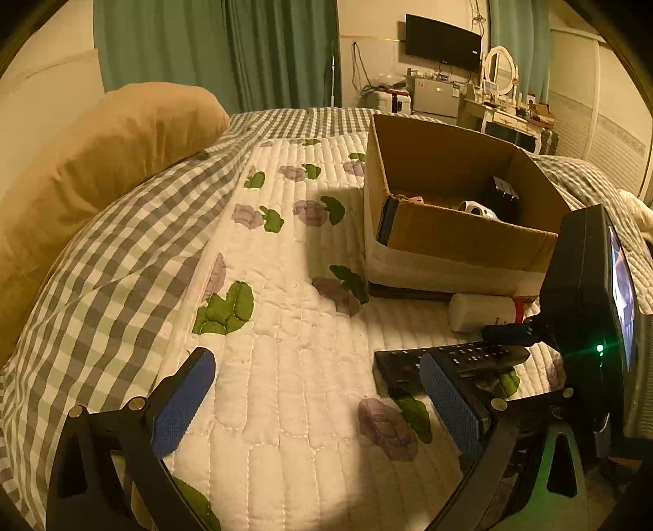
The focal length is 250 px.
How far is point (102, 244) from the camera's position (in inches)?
4.98

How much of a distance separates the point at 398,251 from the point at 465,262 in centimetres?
5.6

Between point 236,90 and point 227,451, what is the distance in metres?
2.521

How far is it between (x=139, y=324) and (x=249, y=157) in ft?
1.056

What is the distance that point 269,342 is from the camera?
136mm

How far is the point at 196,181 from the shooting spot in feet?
0.684

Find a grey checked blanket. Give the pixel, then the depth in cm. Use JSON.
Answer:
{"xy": [123, 253], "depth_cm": 12.8}

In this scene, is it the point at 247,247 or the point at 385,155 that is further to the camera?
the point at 385,155

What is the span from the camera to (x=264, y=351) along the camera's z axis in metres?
0.129

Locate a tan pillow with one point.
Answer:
(94, 163)

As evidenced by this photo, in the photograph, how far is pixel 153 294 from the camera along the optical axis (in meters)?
0.120

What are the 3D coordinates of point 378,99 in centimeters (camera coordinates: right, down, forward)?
(45.7, -132.9, 145.9)

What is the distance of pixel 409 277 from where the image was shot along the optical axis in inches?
7.71

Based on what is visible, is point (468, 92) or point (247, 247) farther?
point (468, 92)

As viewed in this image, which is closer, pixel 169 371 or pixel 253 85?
pixel 169 371

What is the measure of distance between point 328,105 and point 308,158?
6.658 feet

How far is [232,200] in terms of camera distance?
9.76 inches

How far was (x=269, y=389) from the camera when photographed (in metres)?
0.114

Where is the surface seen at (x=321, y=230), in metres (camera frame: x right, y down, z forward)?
(0.005, -0.053, 0.268)
